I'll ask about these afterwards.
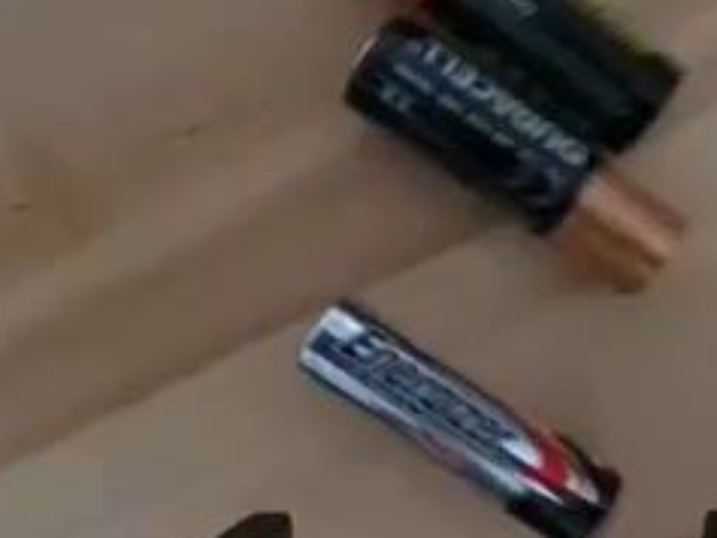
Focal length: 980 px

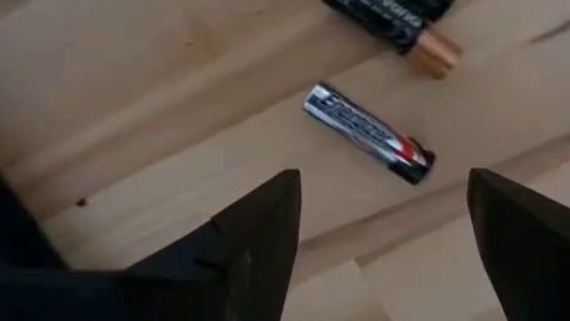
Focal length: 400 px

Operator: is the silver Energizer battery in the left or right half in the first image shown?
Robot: Right.
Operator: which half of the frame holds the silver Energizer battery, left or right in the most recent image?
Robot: Right.
